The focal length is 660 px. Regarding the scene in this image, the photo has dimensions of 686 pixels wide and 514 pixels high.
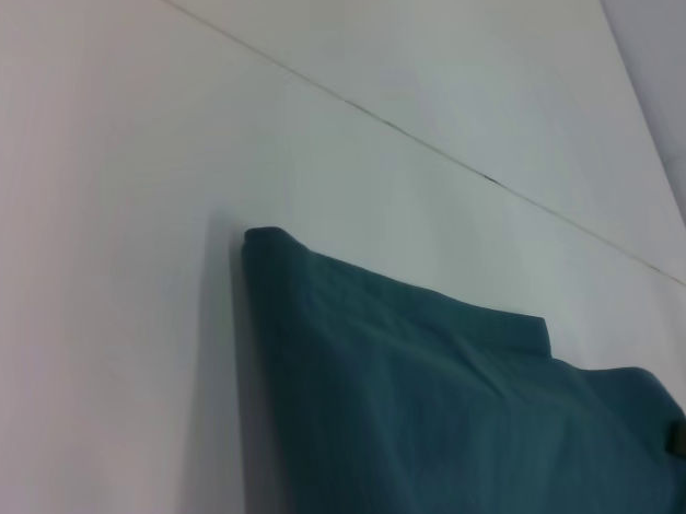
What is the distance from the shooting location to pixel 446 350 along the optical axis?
34.3cm

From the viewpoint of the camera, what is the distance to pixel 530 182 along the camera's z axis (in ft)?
1.774

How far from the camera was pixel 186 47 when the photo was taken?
31.3 cm

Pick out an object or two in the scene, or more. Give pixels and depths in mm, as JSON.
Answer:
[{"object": "blue shirt", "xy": [454, 411], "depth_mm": 317}]

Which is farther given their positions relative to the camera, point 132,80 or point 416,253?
point 416,253

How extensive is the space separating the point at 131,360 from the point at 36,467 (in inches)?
1.81

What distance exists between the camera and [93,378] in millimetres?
217

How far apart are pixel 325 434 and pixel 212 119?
15.0 cm

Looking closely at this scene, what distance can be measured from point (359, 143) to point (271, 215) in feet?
0.329

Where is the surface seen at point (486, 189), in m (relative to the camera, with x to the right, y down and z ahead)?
(0.102, -0.048, 0.479)

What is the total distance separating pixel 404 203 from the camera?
0.393 metres

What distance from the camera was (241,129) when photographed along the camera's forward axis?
31.6 cm

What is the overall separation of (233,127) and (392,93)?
15.6 cm

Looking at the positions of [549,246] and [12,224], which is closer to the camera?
[12,224]

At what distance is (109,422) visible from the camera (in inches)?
8.47

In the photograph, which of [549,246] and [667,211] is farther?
[667,211]

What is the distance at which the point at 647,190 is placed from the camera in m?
0.777

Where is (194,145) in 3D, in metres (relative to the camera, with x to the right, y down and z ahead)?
(-0.065, -0.048, 0.290)
